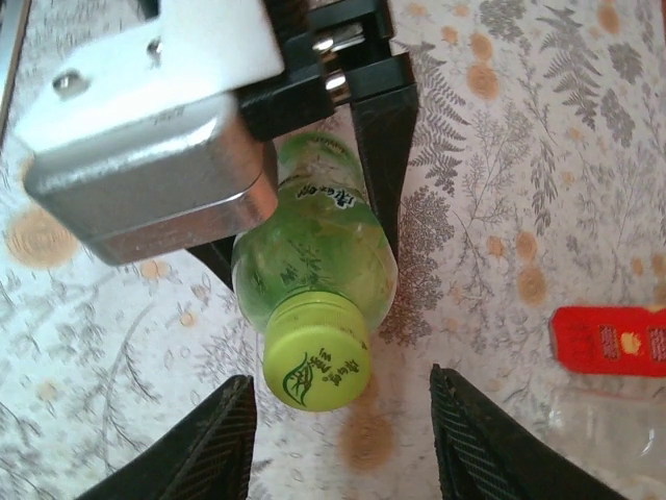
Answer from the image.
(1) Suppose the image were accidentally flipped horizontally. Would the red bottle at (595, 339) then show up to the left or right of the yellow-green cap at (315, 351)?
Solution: left
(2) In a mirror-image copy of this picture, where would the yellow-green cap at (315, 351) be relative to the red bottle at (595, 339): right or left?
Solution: right
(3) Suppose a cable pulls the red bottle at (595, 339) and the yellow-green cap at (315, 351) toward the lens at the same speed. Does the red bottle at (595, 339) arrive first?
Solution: no
